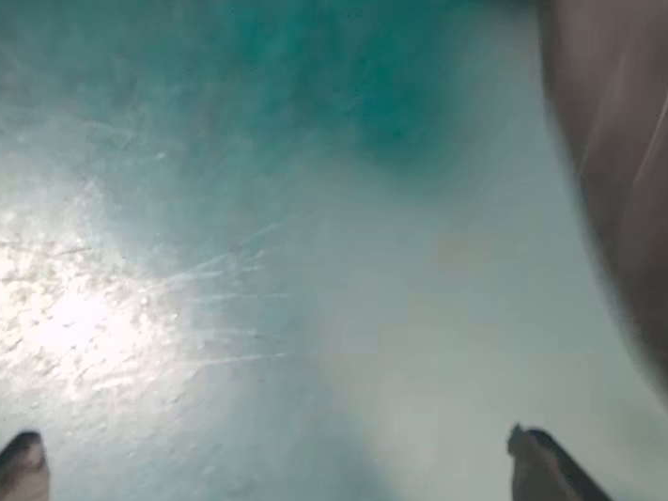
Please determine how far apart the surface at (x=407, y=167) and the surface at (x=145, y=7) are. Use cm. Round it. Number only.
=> 10
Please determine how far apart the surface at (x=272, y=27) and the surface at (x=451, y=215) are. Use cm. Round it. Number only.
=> 10
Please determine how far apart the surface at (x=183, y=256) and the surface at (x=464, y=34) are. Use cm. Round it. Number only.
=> 11
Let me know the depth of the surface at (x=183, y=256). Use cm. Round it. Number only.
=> 18
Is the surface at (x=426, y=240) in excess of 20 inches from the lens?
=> No
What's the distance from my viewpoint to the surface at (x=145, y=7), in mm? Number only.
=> 136
